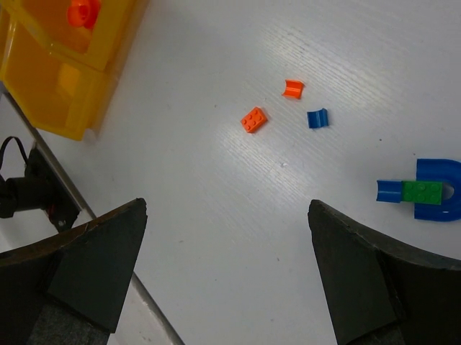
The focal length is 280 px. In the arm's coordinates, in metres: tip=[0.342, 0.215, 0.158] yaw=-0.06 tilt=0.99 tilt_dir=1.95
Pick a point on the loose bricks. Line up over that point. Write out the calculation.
Loose bricks: pixel (253, 119)
Spot straight below the gripper: (314, 187)
Error right in the picture ≈ -0.061 m
Error up in the picture ≈ 0.068 m
Picture right, in the arm's axes = (cos(yaw), sin(yaw)) = (cos(-0.06), sin(-0.06)) = (0.998, -0.060)
Picture up, in the arm's axes = (-sin(yaw), cos(yaw)) = (0.060, 0.998)
Move = error right × picture right + error up × picture up = -0.061 × (0.998, -0.060) + 0.068 × (0.060, 0.998) = (-0.057, 0.072) m
Goal = tip + move = (0.342, 0.215) + (-0.057, 0.072) = (0.285, 0.287) m
Distance to move = √((-0.057)² + 0.072²) = 0.092 m
Lined up before the move (within 0.02 m)? 0.092 ≥ 0.02, so no
